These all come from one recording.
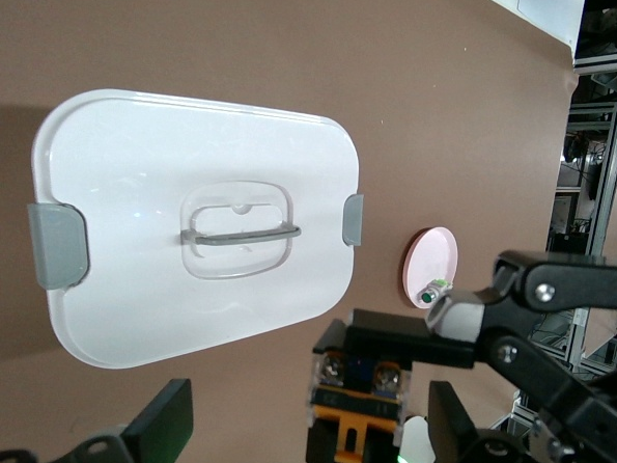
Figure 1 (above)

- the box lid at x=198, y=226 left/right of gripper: left
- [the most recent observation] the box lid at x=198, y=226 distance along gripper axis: 215 mm
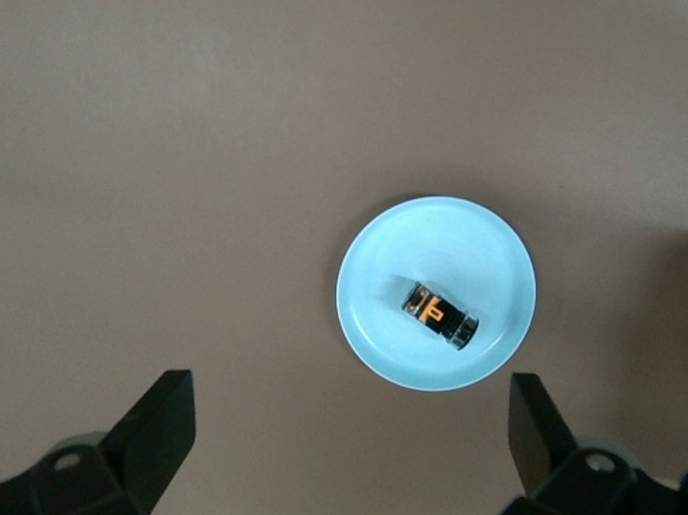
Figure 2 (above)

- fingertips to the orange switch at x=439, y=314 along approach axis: 312 mm
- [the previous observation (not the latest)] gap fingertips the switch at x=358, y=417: 21 mm
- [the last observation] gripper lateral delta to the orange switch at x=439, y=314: 59 mm right
